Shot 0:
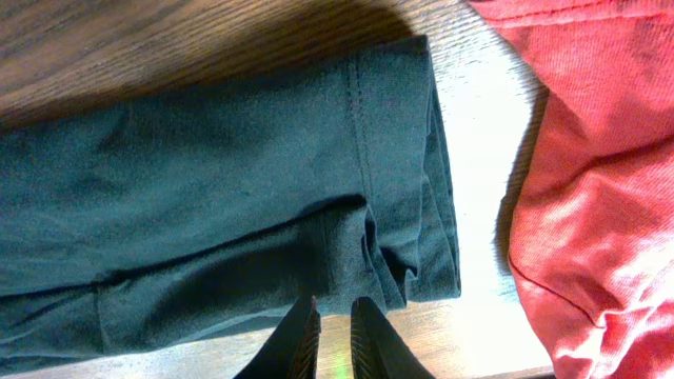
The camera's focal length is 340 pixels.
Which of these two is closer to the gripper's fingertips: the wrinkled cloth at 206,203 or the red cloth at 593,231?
the wrinkled cloth
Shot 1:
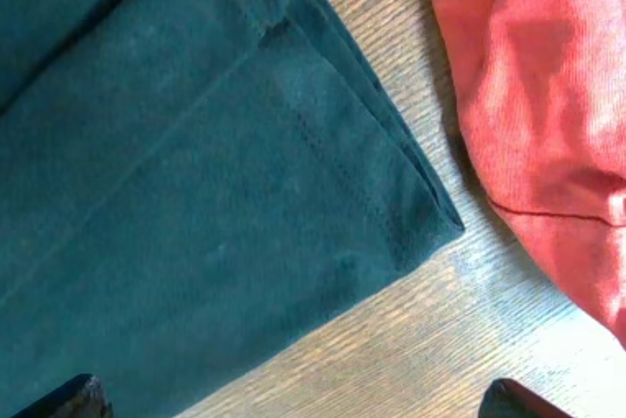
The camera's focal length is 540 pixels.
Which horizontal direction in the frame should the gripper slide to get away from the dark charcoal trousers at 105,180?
right
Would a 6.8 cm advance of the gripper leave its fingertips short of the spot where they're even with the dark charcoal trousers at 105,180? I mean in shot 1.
yes
